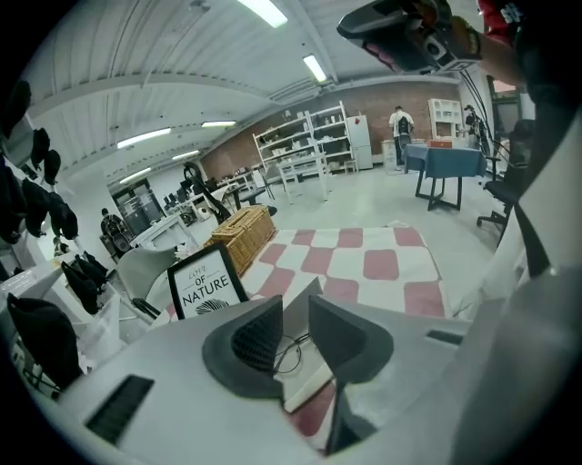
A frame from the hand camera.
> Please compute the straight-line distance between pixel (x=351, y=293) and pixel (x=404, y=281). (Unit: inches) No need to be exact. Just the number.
4
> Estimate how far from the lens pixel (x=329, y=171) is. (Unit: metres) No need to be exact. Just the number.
3.89
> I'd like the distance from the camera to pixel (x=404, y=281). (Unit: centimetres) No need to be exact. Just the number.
20
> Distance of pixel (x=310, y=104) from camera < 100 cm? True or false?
False.
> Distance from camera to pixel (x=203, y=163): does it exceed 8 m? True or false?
False.
